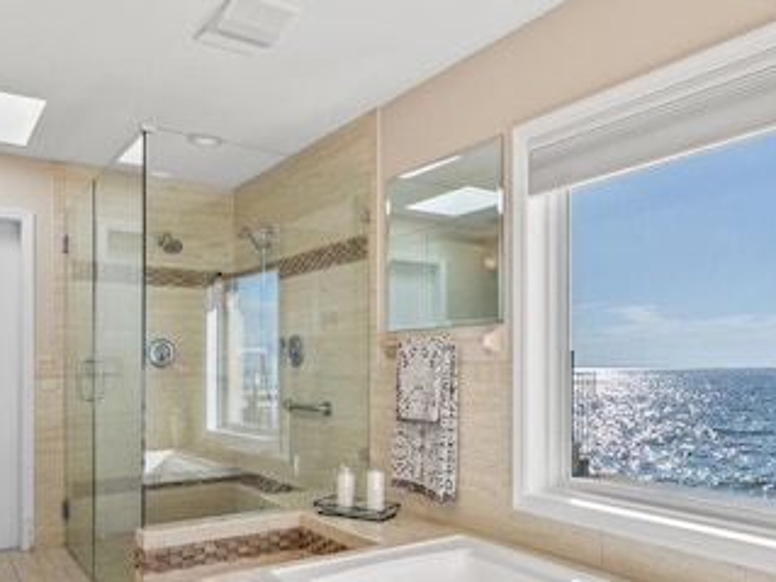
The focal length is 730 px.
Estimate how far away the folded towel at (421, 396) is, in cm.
299.0
